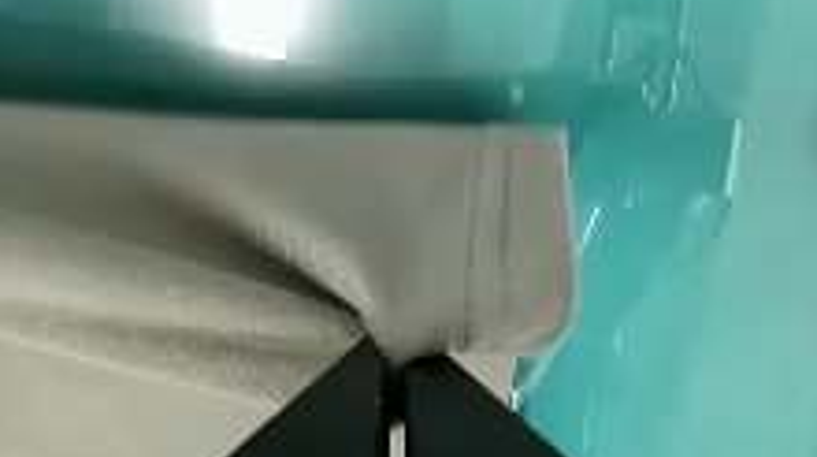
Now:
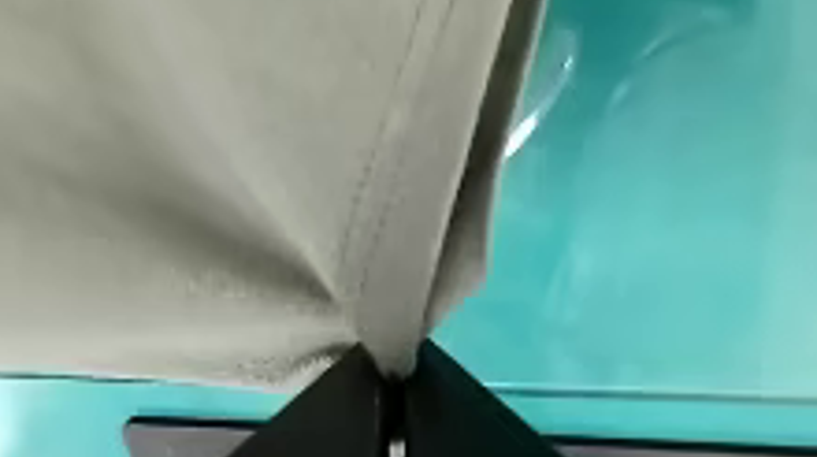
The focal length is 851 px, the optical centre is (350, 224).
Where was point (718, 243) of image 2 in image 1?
out of view
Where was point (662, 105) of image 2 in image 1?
out of view
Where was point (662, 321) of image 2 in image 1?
out of view
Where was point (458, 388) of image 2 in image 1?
on the gripper
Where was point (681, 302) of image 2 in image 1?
out of view
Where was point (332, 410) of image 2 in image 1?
on the gripper
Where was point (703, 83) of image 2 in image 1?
out of view
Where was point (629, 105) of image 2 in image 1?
out of view
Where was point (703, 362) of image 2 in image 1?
out of view
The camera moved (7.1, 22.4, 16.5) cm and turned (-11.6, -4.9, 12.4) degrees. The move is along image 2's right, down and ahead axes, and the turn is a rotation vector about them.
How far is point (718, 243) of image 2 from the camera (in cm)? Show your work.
In image 1: out of view, so can't triangulate
Depth ≈ 26.3 cm
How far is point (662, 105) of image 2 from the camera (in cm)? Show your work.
In image 1: out of view, so can't triangulate
Depth ≈ 24.4 cm
